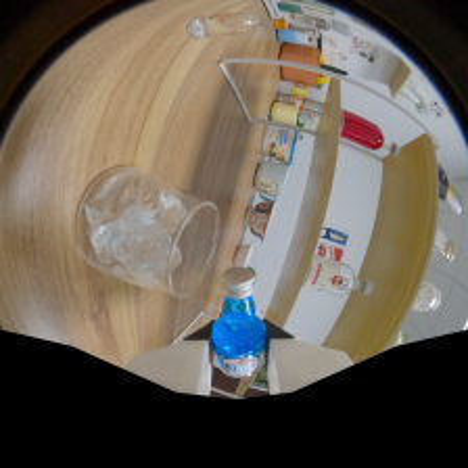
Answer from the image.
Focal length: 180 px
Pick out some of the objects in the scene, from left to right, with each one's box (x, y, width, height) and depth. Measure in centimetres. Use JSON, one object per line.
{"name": "clear glass cup", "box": [77, 167, 142, 132], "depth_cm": 8.9}
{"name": "white mug", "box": [255, 161, 33, 40], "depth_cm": 53.7}
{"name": "white mug", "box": [263, 125, 32, 40], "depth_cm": 50.0}
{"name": "wooden shelf", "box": [265, 79, 76, 249], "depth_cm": 17.7}
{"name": "clear glass bottle", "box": [305, 255, 69, 40], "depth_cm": 17.0}
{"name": "red bottle", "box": [341, 111, 43, 39], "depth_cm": 14.6}

